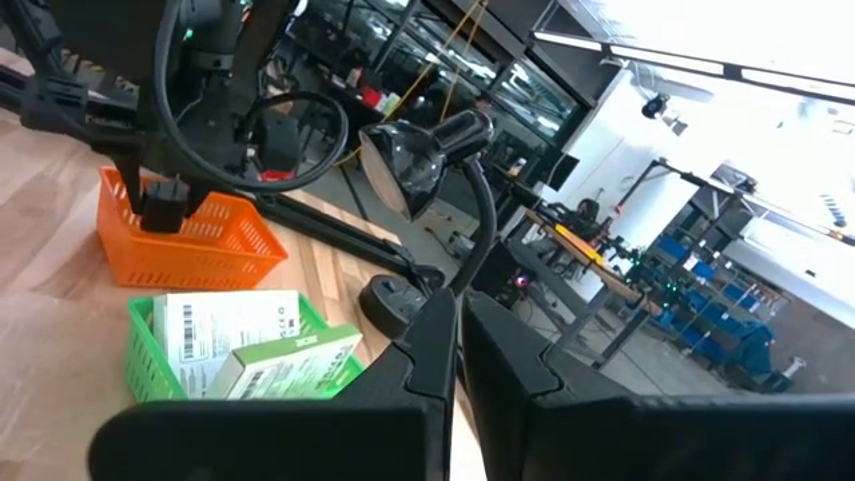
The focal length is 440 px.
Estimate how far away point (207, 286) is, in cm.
41.9
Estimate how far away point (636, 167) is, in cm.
440.6
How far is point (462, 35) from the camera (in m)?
4.06
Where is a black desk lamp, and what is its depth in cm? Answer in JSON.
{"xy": [410, 152], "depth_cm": 51.6}
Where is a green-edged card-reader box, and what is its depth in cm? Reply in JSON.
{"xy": [277, 369], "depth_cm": 27.9}
